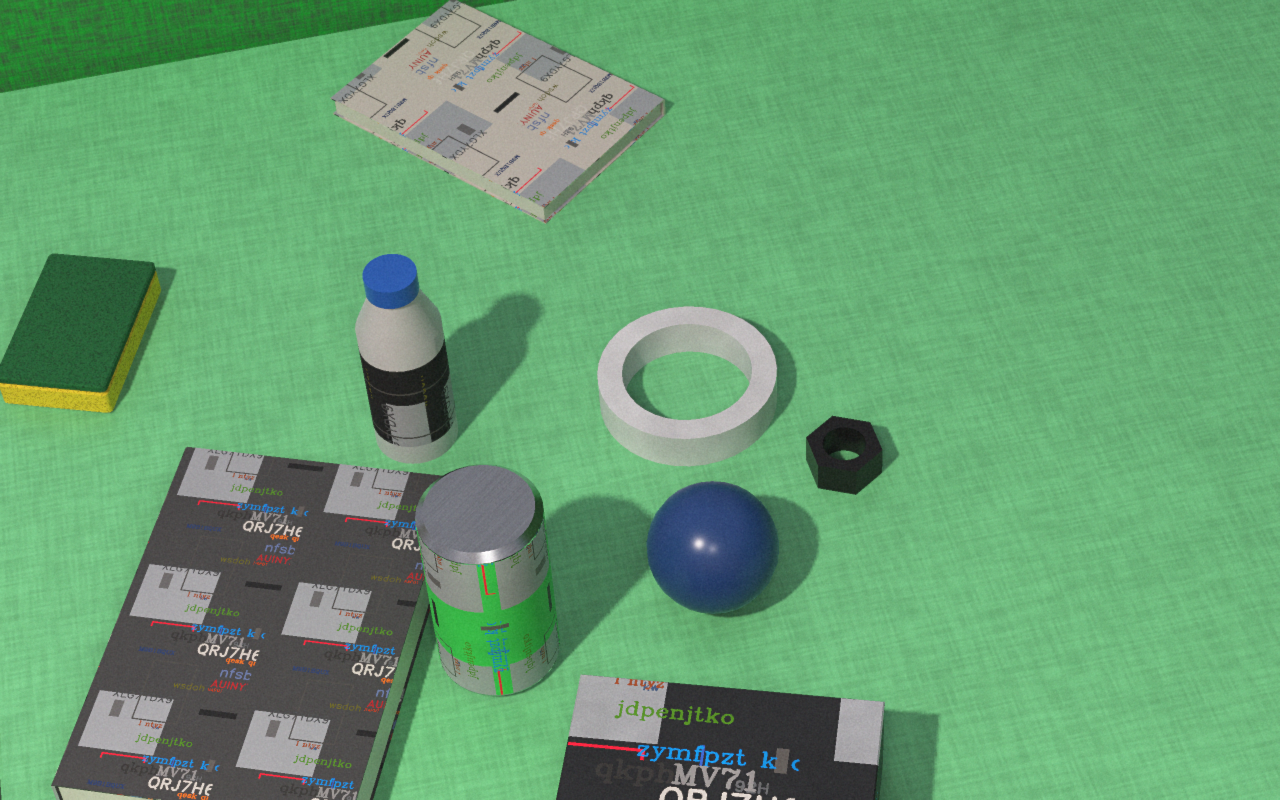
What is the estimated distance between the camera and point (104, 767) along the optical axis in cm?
134.9

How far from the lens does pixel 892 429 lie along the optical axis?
1.516 metres

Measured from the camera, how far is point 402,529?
1445 millimetres

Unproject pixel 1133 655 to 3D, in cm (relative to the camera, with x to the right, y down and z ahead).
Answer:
(26.5, 13.7, 140.0)

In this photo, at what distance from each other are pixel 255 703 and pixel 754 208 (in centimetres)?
47.8

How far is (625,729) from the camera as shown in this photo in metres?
1.313

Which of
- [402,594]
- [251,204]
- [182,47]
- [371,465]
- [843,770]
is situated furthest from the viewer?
[182,47]

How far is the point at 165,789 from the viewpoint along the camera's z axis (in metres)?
1.338

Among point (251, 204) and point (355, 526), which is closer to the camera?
point (355, 526)

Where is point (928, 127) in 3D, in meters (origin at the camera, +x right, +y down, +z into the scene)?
(0.186, -0.176, 1.687)

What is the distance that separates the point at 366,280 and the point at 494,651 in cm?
22.0

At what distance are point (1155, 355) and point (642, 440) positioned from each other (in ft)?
1.020

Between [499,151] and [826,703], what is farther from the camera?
[499,151]

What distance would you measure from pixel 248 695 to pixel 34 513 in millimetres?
214

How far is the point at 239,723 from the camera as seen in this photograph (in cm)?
136.3

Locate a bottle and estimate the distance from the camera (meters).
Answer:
(405, 363), 1.453 meters

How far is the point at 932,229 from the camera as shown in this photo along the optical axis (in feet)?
5.328

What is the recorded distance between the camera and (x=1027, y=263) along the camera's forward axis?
5.250 ft

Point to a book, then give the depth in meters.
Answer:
[499,109], 1.698 meters
